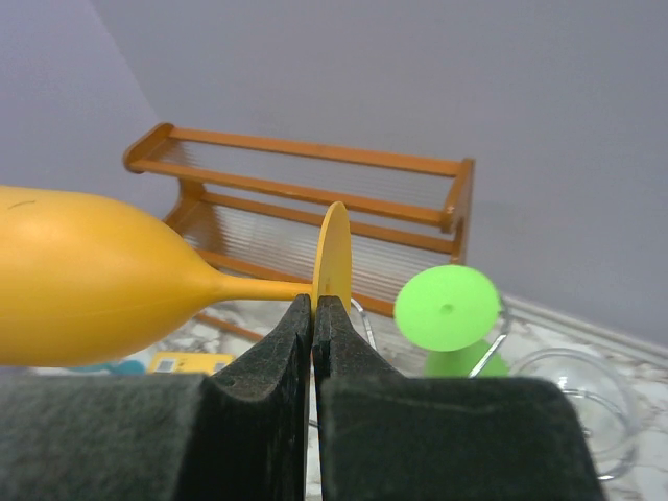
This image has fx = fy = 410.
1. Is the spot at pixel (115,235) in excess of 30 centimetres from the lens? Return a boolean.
False
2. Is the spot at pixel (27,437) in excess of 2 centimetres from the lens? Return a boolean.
True
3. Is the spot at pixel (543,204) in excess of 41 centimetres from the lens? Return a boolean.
True
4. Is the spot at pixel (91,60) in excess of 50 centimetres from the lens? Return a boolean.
True
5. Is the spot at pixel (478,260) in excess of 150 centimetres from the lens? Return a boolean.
False
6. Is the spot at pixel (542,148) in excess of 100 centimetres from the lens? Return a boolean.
False
